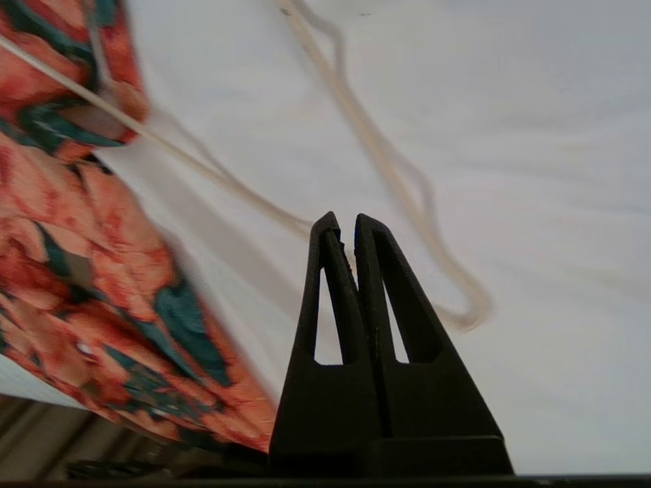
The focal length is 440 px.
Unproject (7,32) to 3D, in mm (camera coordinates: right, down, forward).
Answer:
(-144, -96, 195)

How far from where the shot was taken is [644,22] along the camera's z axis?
0.121 metres

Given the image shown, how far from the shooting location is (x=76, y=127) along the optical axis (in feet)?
0.639

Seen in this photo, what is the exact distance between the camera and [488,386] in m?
0.233

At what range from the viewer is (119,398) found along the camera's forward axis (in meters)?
0.479

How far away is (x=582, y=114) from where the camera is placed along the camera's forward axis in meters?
0.138

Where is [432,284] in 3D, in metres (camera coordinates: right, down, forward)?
(0.049, 0.019, 0.204)

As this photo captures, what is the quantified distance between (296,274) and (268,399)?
147mm

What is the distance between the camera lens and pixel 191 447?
1.739 feet

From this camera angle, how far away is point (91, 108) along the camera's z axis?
19.9 cm

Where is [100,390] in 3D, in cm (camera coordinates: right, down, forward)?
(-24.6, 16.0, 46.9)

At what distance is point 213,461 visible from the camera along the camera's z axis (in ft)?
1.807

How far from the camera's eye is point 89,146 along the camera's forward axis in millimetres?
202
